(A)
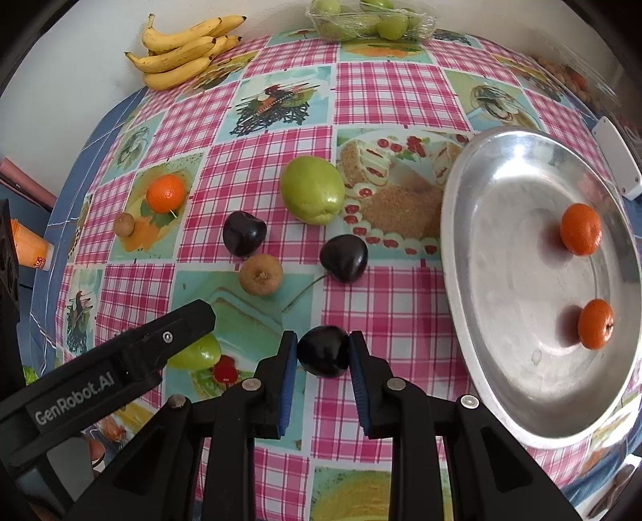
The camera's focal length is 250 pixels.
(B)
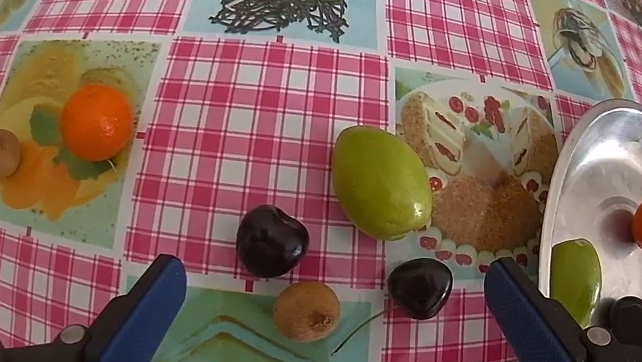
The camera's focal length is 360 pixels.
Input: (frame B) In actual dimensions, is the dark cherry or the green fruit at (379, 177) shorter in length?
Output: dark cherry
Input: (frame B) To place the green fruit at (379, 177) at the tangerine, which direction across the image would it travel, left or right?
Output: left
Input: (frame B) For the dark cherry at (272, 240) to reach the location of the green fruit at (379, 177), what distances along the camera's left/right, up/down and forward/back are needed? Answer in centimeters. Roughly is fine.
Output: right by 4, then up by 2, then forward by 0
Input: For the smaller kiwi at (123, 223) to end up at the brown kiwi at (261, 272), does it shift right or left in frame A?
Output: right
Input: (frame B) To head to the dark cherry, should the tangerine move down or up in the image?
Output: down
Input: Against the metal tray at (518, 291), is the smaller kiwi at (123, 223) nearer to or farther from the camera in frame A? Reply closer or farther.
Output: farther
